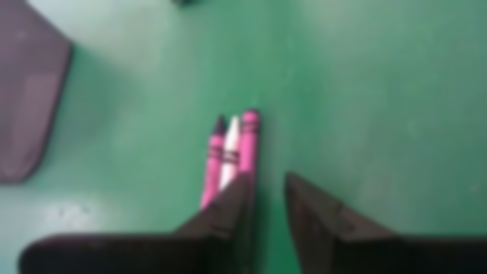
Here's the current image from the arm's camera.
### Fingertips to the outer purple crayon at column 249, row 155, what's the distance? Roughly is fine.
2 cm

